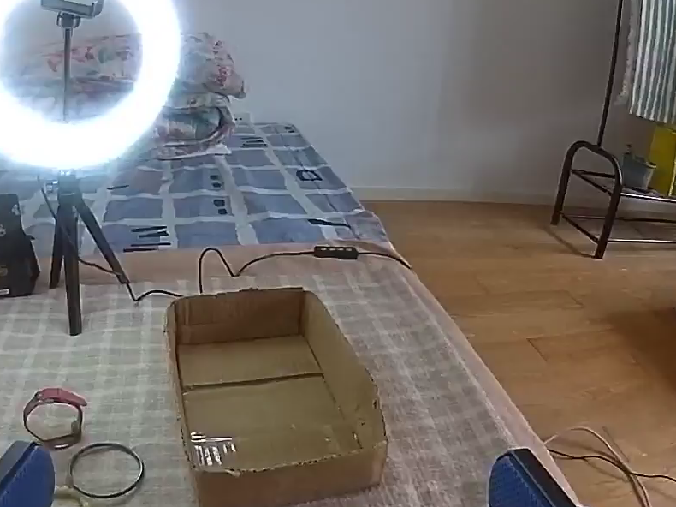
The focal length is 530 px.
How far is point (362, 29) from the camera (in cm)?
170.4
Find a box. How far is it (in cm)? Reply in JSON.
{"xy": [279, 413], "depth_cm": 52.2}
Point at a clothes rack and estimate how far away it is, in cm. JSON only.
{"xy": [602, 181], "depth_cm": 175.6}
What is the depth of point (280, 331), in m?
0.636
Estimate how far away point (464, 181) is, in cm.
206.9
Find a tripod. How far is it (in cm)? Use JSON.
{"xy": [70, 208], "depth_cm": 64.1}
